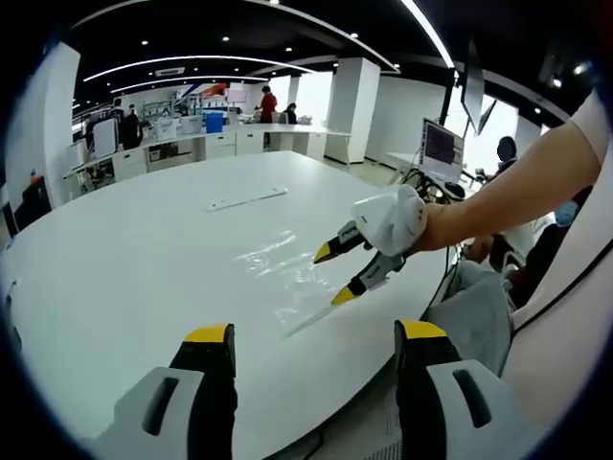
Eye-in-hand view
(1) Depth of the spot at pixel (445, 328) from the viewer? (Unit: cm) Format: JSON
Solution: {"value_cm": 24.9}
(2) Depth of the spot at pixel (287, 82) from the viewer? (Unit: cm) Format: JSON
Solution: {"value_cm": 525.7}
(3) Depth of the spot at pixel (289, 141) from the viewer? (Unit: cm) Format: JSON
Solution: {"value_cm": 328.6}
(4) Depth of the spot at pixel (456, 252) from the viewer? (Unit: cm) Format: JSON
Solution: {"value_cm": 54.0}
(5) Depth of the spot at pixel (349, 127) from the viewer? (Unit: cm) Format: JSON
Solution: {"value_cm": 380.7}
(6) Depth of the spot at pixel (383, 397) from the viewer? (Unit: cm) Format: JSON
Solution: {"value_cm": 19.9}
